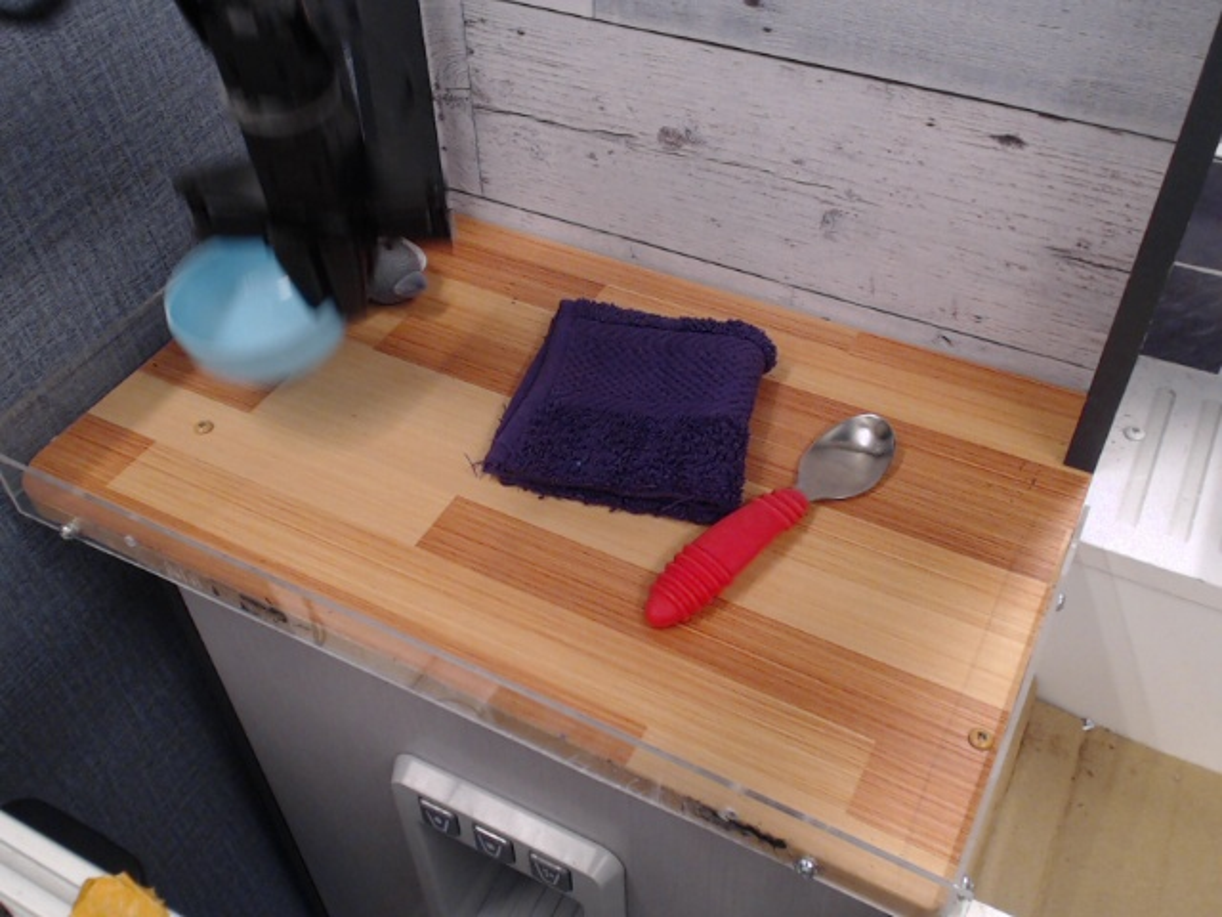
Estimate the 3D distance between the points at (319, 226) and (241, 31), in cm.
9.5
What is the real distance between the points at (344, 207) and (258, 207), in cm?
4.4
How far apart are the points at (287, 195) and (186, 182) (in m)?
0.041
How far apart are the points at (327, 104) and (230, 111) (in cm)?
3.2
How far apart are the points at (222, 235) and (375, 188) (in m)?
0.070
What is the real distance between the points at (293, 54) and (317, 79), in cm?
2.2
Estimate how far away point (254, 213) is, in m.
0.449
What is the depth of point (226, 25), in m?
0.363
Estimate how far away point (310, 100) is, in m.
0.388
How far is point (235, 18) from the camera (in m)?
0.361
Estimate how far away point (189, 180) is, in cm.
43.4
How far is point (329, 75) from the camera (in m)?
0.397
